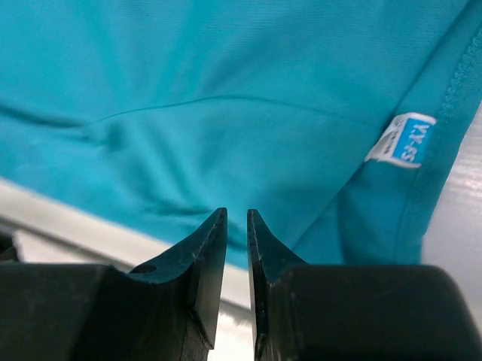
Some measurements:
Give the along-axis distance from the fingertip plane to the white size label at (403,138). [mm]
24 mm

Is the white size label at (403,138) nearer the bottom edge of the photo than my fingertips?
no

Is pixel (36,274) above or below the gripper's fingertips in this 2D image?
below

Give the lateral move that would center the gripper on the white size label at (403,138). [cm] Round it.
8 cm right

